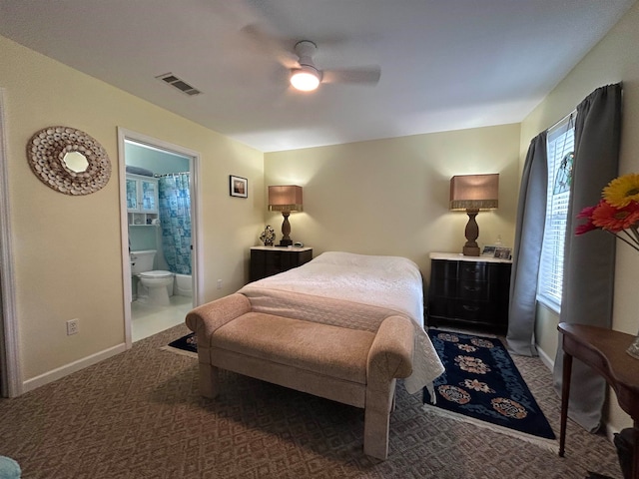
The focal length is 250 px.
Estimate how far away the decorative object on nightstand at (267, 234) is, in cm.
425.0
